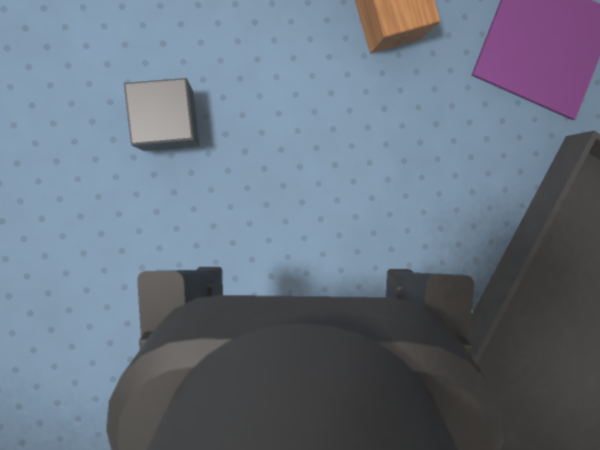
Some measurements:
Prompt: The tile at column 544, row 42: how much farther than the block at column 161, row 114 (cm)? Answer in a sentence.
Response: My estimate is 5.1 centimeters.

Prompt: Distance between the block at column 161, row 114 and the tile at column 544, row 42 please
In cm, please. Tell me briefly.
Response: Best guess: 23.2 centimeters.

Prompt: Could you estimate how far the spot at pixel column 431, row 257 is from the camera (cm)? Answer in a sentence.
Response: The depth is 28.6 centimeters.

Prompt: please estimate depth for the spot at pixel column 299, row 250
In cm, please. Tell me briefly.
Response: About 27.7 centimeters.

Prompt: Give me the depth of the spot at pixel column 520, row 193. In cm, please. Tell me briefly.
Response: Looks like 29.1 centimeters.

